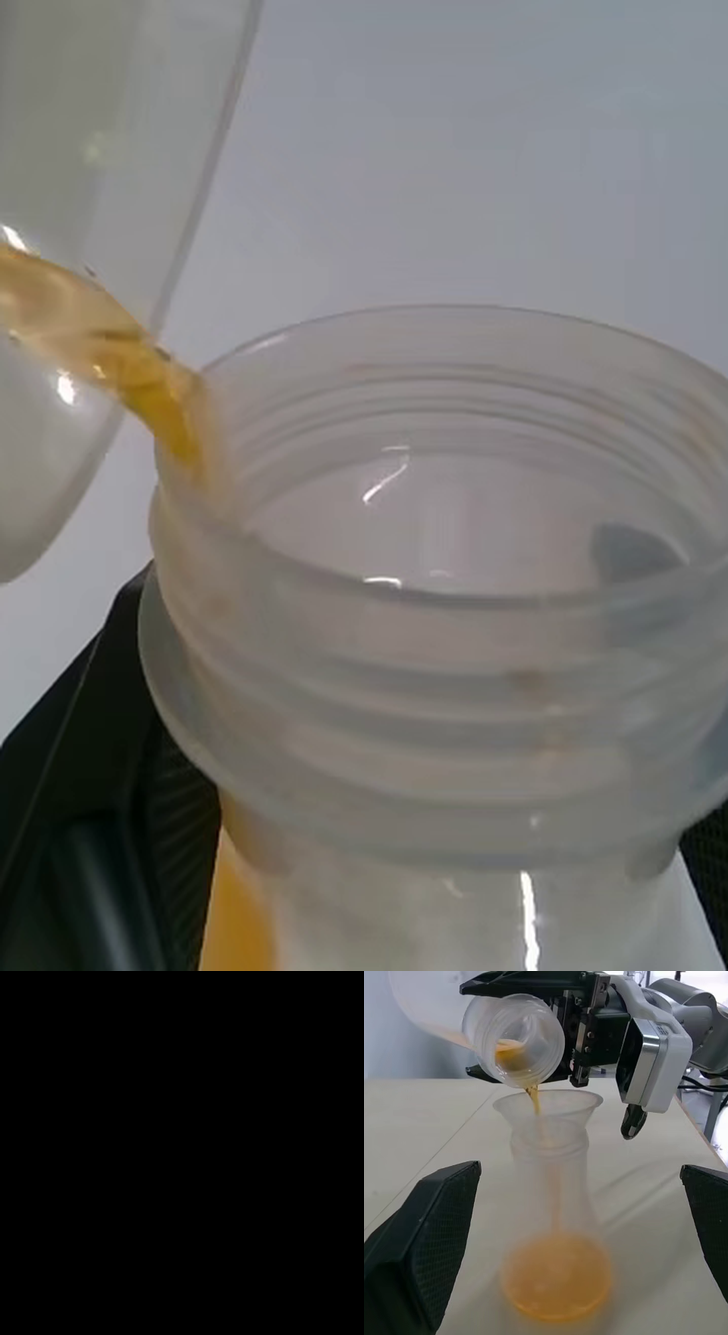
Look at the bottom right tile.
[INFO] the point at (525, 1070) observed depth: 16.3 cm
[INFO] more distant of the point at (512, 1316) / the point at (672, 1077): The point at (512, 1316)
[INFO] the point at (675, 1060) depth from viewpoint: 12.3 cm
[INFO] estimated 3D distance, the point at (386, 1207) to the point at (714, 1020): 36.3 cm
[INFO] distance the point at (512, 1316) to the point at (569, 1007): 19.7 cm
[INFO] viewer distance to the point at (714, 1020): 23.7 cm
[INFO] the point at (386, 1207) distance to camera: 32.5 cm
